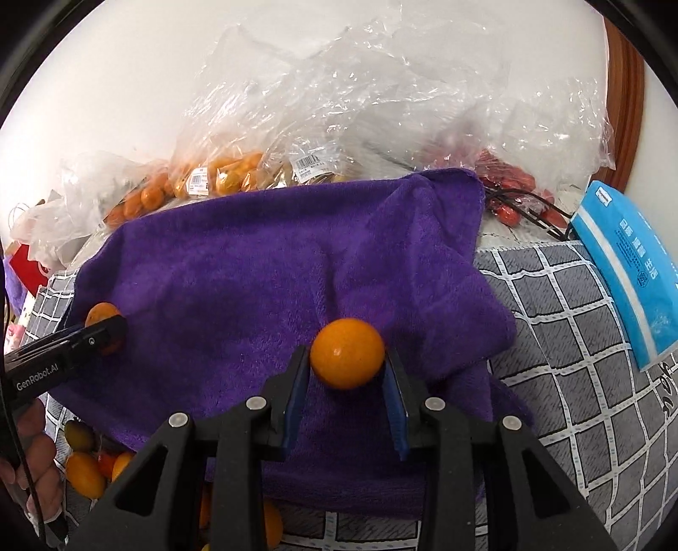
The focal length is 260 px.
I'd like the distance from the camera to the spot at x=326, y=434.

10.8 cm

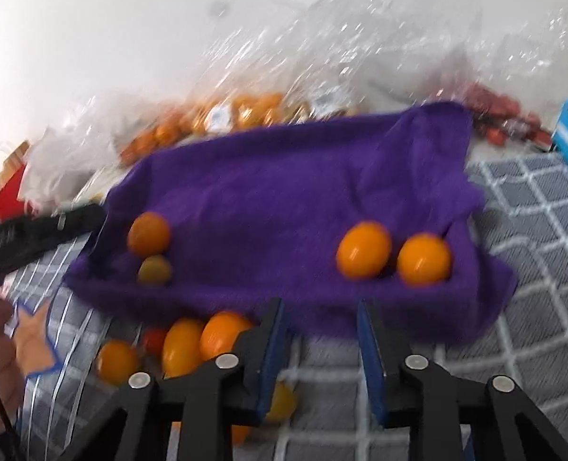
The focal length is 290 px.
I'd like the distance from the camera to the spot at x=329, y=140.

28.8 cm

